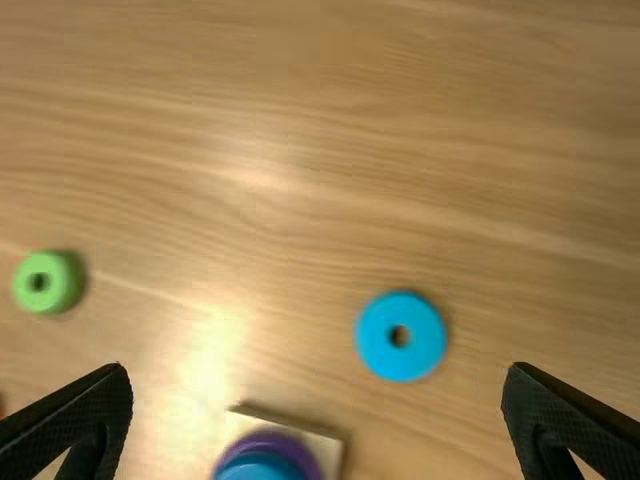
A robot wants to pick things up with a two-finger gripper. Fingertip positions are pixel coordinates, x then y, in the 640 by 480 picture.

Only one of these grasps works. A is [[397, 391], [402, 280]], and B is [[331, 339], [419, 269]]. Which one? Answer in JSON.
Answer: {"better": "A", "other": "slips"}

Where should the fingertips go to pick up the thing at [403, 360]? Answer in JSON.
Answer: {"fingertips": [[352, 369], [444, 300]]}

